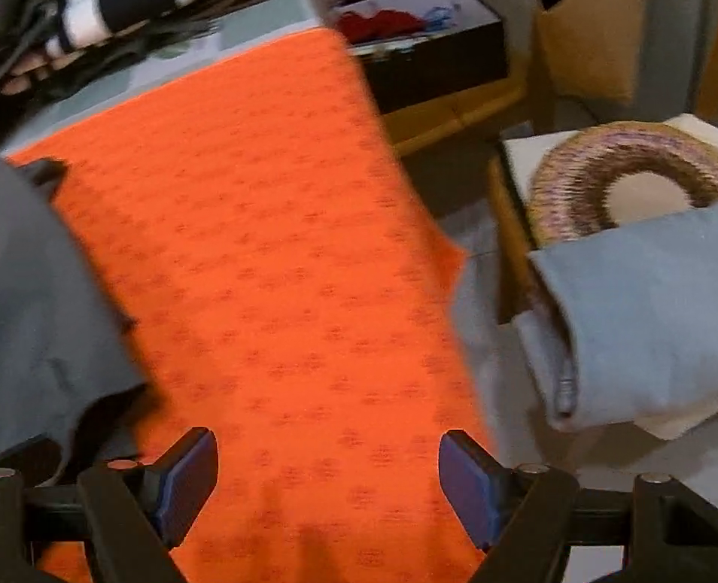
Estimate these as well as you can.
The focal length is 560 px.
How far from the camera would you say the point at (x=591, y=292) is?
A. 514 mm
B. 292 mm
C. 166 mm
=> A. 514 mm
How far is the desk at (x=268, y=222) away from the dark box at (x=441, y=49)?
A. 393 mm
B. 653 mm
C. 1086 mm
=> B. 653 mm
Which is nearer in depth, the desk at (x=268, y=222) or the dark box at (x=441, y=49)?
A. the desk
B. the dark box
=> A. the desk
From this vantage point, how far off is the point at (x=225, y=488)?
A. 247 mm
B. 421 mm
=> A. 247 mm
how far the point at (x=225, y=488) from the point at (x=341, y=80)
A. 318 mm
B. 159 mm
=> A. 318 mm
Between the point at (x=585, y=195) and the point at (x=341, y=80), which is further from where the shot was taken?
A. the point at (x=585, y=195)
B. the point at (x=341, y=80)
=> A. the point at (x=585, y=195)
